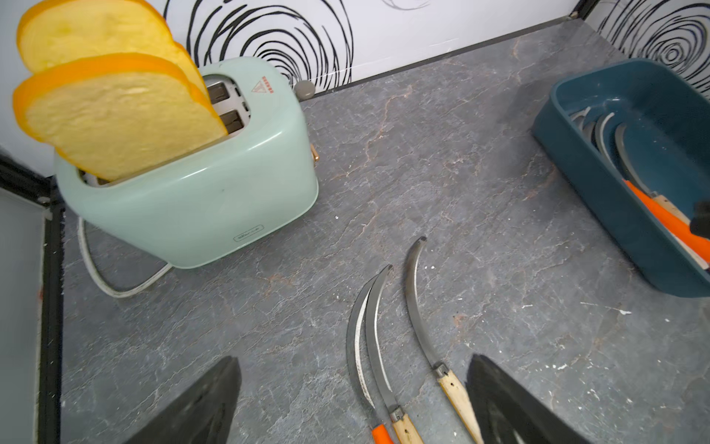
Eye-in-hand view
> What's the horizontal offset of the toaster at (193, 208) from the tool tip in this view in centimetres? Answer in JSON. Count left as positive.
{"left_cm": 15.6}
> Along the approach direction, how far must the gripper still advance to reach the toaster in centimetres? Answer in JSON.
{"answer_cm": 16.2}
